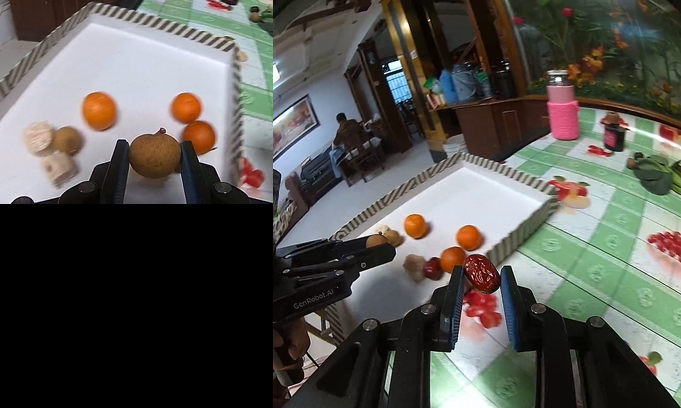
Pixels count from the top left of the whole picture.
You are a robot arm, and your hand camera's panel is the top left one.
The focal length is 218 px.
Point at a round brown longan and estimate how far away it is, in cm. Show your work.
Position in the image: (155, 155)
Edges: (149, 133), (161, 178)
Apparent size = sqrt((161 - 149)^2 + (178 - 133)^2) = 47 px
Physical size ≈ 2.5 cm
Depth = focal length * physical size / apparent size = 218 * 2.5 / 47 = 11.6 cm
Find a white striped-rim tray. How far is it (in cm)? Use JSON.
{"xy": [163, 31], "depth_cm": 30.0}
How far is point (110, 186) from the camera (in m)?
0.081
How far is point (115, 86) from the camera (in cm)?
24.0
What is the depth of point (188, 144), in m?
0.115
